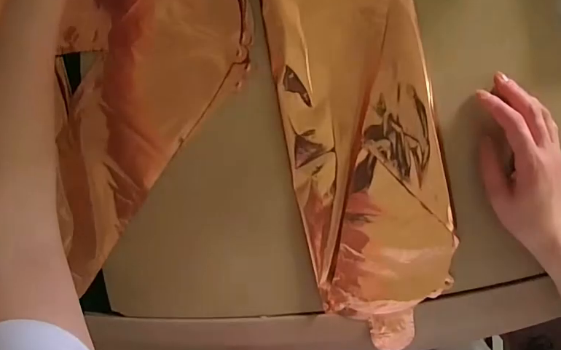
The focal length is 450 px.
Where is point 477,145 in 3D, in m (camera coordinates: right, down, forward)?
(0.170, -0.023, 0.363)

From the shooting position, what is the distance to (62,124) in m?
0.403

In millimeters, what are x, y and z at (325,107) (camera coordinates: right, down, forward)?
(38, -57, 373)

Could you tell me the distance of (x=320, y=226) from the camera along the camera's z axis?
1.260 ft

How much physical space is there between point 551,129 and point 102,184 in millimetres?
409

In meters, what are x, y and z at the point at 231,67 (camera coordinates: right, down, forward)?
(-0.043, -0.092, 0.378)

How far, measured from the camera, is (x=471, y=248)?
1.223 feet

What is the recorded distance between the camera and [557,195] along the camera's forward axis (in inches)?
12.84

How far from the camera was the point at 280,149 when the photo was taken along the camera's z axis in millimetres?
383

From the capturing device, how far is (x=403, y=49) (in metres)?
0.360

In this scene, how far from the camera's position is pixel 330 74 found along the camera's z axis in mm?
368

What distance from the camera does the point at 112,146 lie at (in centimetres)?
40.3

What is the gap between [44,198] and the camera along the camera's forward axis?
0.291m

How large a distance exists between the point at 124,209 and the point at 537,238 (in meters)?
0.370
